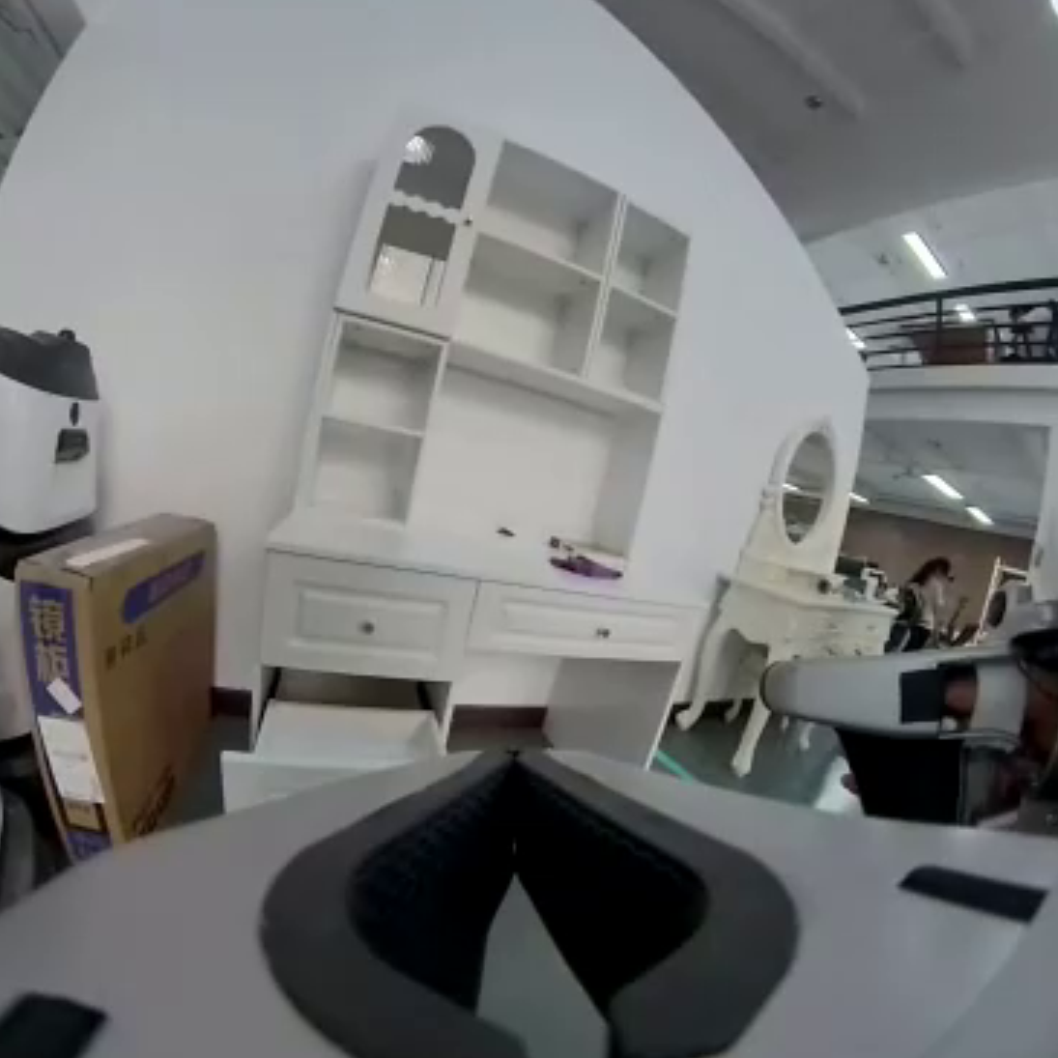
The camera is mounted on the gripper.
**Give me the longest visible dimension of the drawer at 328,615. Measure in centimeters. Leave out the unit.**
37.0

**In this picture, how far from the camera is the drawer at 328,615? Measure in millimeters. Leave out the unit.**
739

